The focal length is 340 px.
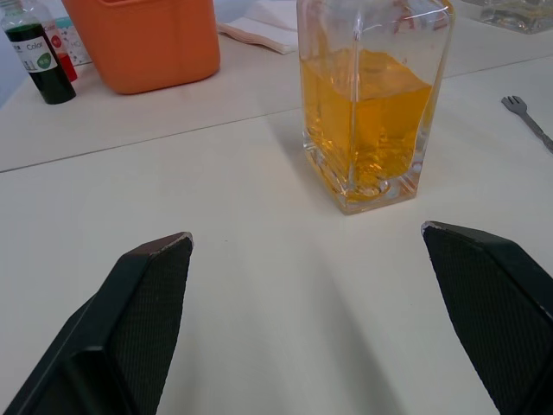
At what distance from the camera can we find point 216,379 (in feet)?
0.474

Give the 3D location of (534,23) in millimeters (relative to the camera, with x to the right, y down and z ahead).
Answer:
(331, -234, 434)

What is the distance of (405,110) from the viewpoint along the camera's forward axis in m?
0.188

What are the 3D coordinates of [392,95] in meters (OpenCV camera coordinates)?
(0.062, -0.059, 0.182)

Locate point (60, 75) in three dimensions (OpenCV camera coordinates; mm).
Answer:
(-265, -162, 420)

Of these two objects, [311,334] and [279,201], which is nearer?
[311,334]

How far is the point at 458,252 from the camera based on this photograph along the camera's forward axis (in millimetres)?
83

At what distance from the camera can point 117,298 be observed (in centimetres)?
6.3

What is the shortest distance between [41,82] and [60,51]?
0.171ft

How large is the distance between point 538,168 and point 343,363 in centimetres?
19.7

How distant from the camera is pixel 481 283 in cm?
7.3

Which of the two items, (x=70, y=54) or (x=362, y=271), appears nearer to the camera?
(x=362, y=271)

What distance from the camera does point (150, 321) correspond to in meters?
0.070

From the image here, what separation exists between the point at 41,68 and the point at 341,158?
0.399 metres

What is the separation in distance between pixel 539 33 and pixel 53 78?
0.621 metres

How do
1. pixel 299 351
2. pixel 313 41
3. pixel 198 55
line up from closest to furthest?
pixel 299 351, pixel 313 41, pixel 198 55

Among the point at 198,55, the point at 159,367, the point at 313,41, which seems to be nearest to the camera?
the point at 159,367

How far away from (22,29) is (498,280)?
503 millimetres

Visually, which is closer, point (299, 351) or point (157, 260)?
point (157, 260)

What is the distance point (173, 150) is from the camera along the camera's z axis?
308 millimetres

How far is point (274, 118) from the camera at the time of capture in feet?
1.095

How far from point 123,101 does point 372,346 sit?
0.399 metres

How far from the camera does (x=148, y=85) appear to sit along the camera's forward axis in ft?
1.368
